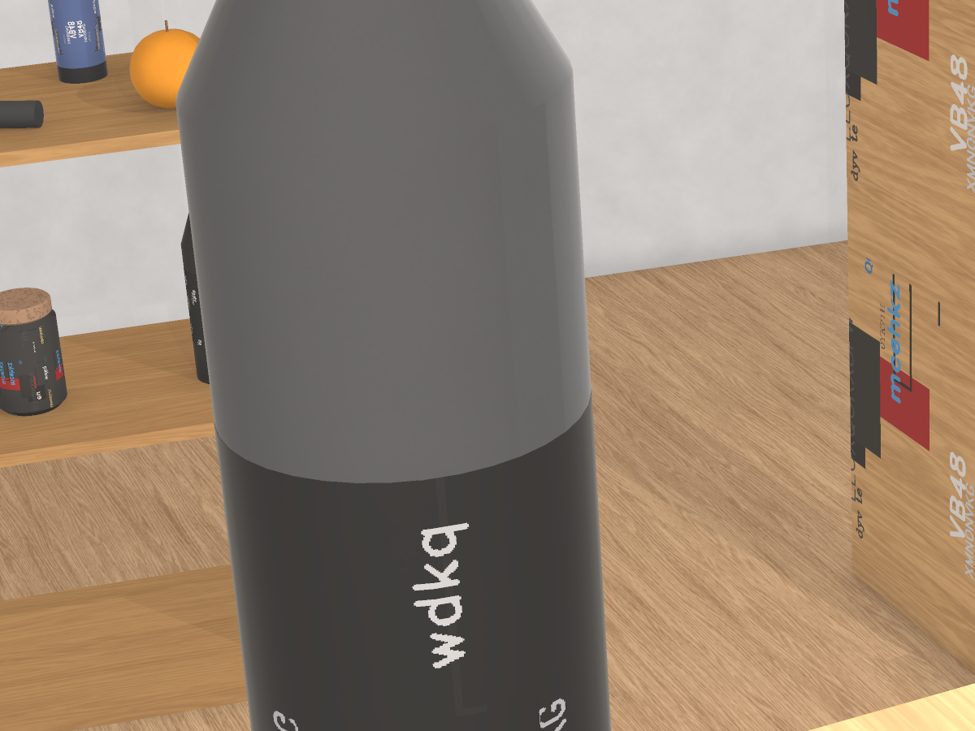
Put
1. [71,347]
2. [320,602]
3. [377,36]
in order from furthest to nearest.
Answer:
[71,347] → [320,602] → [377,36]

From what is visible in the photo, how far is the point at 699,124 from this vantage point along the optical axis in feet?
11.463

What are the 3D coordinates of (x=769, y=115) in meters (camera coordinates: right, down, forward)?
(0.382, -0.338, 3.511)

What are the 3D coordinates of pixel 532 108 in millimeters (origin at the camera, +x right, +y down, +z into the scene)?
(10, -54, 550)

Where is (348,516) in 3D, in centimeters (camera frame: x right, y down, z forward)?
(-3.0, 3.3, 57.0)

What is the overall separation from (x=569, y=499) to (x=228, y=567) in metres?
2.234

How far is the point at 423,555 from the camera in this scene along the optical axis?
573mm

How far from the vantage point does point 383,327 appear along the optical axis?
1.808 ft

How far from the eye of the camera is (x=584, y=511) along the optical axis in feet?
1.962

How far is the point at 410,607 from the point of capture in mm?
578

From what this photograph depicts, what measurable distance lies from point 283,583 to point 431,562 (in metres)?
0.037

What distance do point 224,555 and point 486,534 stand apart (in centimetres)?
230.0

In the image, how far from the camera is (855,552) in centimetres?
269.1

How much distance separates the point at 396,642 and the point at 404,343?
7.2cm

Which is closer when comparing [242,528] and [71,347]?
[242,528]

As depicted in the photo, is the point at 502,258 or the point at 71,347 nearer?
the point at 502,258

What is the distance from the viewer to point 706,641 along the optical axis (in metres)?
2.605

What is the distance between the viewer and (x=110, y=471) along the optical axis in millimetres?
3073

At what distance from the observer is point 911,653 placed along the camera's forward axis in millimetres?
2555

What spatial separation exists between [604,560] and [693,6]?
0.953 m

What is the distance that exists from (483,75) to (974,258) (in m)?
1.849

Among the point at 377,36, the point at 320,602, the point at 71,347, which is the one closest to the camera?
the point at 377,36

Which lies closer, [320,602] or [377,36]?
[377,36]
